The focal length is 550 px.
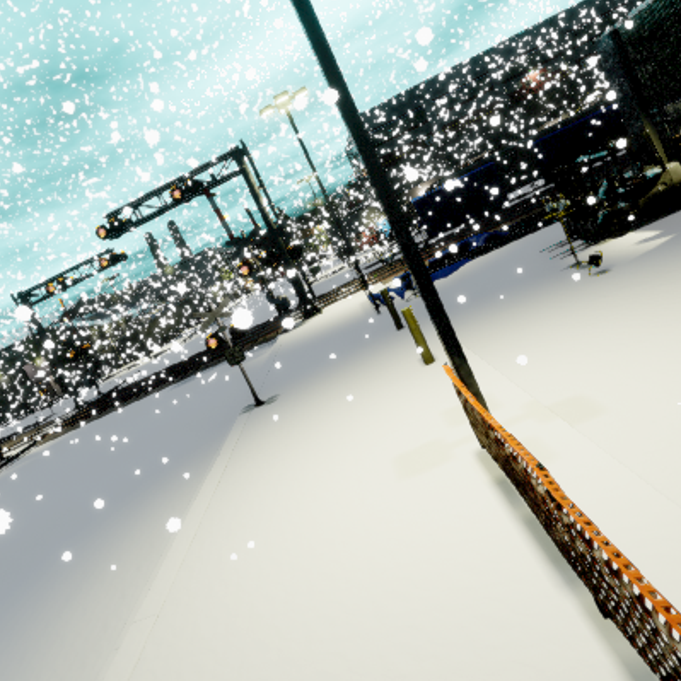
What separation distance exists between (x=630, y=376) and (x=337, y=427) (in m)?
4.45

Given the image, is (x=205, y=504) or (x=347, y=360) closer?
(x=205, y=504)

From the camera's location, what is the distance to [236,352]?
13365mm

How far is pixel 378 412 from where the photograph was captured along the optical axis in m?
9.41

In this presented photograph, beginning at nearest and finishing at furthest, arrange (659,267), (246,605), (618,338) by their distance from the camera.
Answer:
(246,605), (618,338), (659,267)

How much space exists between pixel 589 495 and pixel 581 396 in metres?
2.47

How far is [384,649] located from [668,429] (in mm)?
3606

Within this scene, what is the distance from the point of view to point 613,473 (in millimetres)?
5202

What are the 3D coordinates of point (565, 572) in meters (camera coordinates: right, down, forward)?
(1.63, 1.72, 4.28)

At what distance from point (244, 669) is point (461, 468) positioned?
10.2 feet

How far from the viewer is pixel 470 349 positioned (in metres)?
11.2

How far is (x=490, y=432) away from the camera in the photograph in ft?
16.4

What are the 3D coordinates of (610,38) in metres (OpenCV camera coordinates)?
(7.59, -8.65, 16.44)

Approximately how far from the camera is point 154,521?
9702mm

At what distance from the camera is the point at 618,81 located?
669 inches

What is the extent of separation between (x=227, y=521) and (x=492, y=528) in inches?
158

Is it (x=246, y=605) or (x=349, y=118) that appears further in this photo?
(x=349, y=118)

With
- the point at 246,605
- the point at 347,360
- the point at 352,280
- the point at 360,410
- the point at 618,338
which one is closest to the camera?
the point at 246,605

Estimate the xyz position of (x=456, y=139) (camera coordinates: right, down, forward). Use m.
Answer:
(13.25, -23.70, 65.76)

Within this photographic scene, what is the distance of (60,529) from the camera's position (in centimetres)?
1167

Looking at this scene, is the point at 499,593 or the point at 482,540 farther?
the point at 482,540

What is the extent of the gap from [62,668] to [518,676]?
5489mm

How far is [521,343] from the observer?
1017cm
